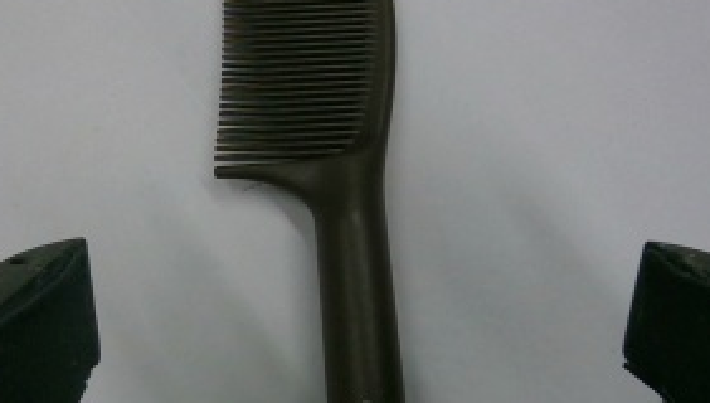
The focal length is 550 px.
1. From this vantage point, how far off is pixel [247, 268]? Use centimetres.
14.6 centimeters.
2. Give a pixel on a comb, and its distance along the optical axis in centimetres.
[343, 175], 14.4 centimeters
